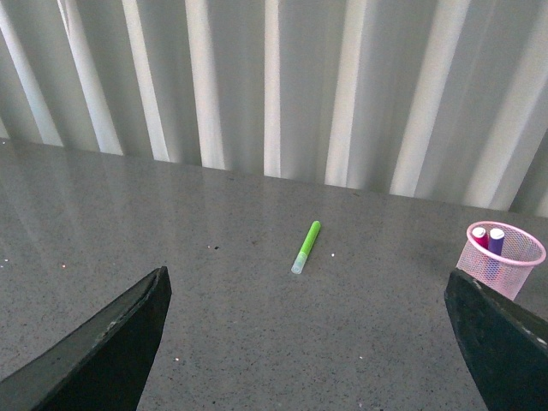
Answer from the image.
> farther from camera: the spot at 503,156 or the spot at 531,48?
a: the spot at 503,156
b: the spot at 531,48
a
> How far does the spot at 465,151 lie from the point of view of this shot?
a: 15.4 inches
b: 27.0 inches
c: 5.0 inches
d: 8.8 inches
b
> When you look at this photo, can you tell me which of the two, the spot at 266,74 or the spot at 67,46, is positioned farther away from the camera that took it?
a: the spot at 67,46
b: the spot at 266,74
a
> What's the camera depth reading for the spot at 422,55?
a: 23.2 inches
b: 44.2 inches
a
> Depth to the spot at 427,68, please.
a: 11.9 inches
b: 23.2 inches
b
